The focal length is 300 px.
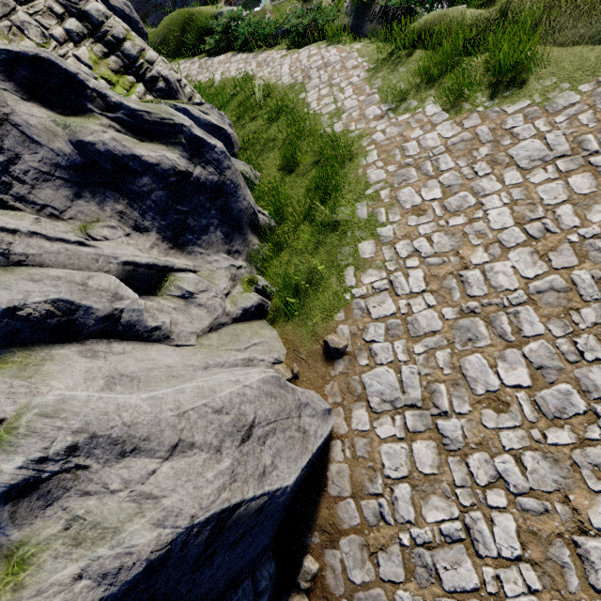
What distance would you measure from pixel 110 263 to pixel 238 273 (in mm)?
1748

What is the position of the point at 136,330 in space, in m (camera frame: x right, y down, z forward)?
(-1.65, 0.30, 3.03)

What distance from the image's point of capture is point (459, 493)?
3.11 metres

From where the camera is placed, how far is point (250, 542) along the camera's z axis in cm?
220

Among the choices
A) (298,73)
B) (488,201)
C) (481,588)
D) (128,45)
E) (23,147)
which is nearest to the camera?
(481,588)

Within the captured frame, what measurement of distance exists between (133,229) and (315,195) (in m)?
2.80

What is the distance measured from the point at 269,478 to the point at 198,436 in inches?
25.7

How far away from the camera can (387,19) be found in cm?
920

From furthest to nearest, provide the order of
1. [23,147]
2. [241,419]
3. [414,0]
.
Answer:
[414,0]
[23,147]
[241,419]

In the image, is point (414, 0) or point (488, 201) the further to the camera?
point (414, 0)

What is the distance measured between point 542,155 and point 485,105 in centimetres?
146

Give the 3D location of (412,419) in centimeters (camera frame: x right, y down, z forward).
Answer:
(130, 137, 348)

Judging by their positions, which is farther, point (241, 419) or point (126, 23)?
point (126, 23)

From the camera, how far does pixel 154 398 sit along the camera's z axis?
180cm

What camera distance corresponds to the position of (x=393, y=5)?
834cm

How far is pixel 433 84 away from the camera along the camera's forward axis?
581 cm

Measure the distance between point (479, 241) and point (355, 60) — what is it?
6763 millimetres

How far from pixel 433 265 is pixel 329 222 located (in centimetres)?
174

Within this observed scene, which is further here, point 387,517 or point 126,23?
point 126,23

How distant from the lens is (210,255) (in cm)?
426

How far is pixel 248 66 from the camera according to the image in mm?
11336

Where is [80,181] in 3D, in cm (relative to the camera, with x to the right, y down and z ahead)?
(-243, -131, 332)

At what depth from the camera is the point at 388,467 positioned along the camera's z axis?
3.38 metres
